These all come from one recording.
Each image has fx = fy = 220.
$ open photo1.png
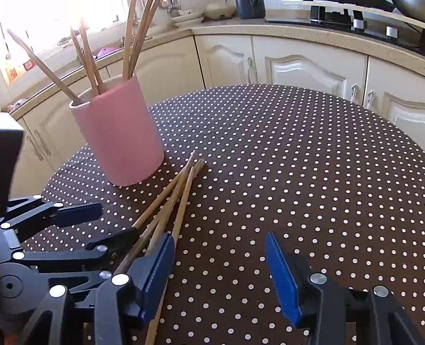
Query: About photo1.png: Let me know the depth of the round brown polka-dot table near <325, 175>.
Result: 19.8 cm
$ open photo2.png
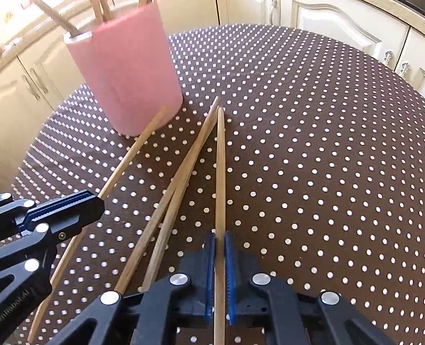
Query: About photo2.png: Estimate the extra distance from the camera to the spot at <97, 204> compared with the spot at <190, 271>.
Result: 3.9 cm
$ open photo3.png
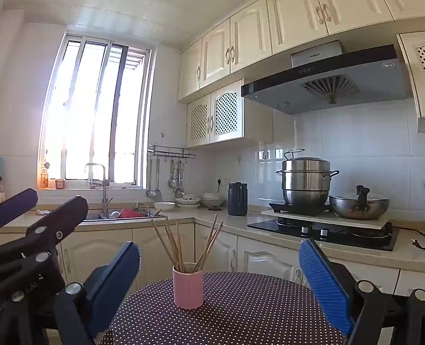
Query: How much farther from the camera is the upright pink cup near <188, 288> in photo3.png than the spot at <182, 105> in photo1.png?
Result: 11.7 cm
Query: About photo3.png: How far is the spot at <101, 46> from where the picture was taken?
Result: 159.9 cm
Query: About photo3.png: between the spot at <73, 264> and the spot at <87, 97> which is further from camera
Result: the spot at <87, 97>
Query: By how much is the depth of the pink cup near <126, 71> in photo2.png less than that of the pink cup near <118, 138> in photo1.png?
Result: 7.3 cm
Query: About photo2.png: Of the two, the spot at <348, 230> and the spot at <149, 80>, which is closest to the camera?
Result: the spot at <348, 230>
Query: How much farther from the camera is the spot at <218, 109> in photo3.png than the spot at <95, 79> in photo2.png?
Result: 154.8 cm
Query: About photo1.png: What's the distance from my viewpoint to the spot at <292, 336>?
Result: 10.3 cm
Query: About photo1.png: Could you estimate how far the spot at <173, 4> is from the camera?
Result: 118.6 cm
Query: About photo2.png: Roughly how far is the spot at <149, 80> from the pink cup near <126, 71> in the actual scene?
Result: 2.0 cm
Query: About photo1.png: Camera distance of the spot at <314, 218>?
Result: 16.6 cm
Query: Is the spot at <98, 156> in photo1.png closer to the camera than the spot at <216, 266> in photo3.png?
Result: yes
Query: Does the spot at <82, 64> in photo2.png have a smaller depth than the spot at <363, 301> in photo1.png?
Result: no
